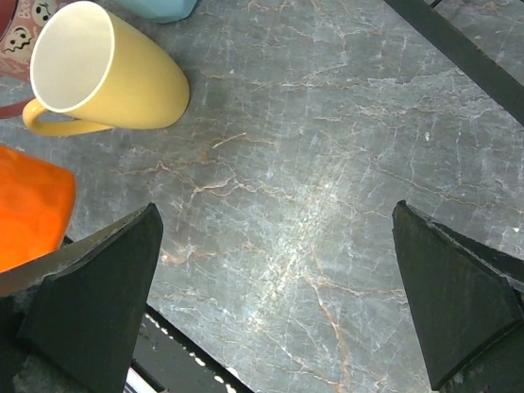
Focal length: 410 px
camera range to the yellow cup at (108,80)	0.269 metres
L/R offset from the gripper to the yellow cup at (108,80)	left by 0.113 metres
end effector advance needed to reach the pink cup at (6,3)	0.197 metres
